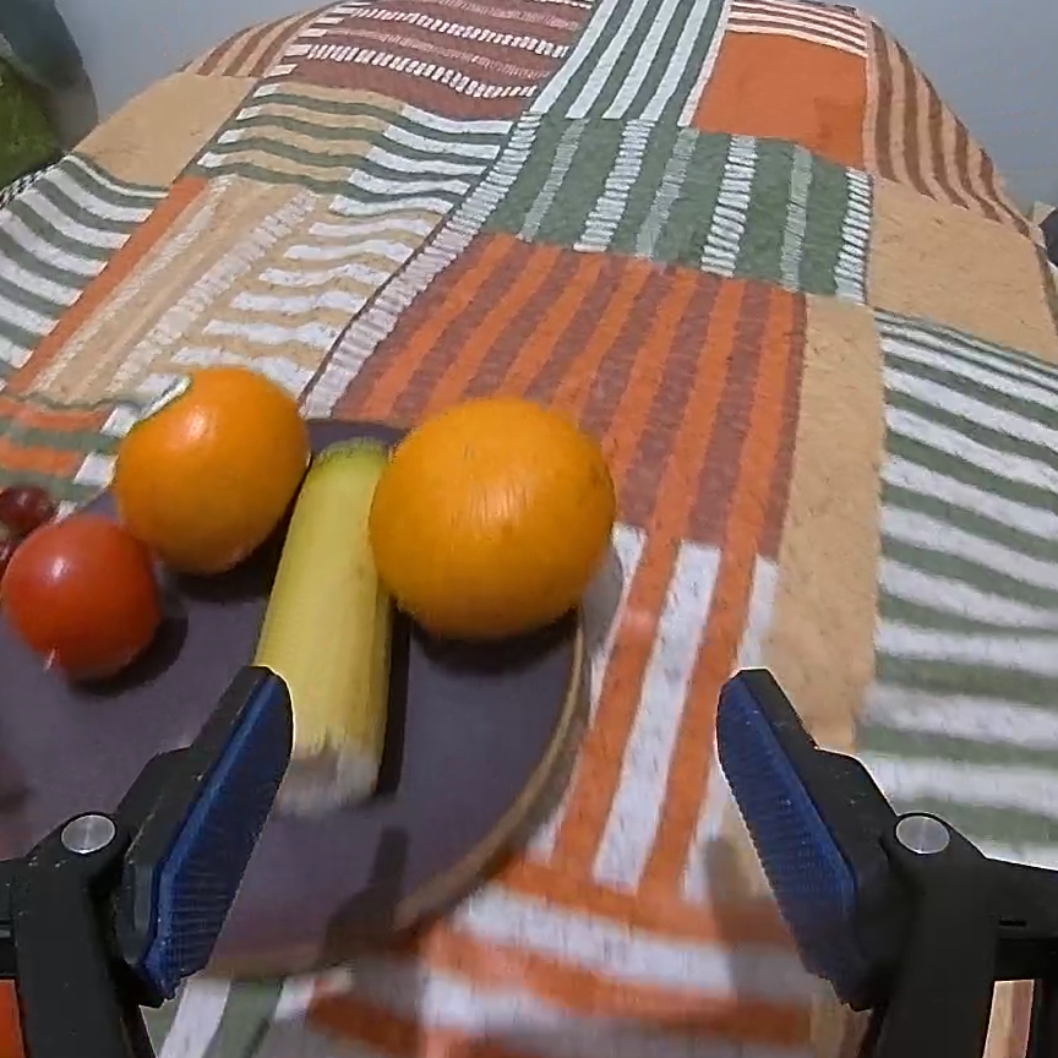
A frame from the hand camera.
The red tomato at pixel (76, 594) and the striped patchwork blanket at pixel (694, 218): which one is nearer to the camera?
the red tomato
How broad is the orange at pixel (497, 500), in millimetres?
61 mm
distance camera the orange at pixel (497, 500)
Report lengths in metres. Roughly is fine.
0.18 m
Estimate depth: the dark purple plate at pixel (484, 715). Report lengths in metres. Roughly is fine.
0.19 m
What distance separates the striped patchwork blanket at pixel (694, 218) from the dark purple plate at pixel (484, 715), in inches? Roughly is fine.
11 in
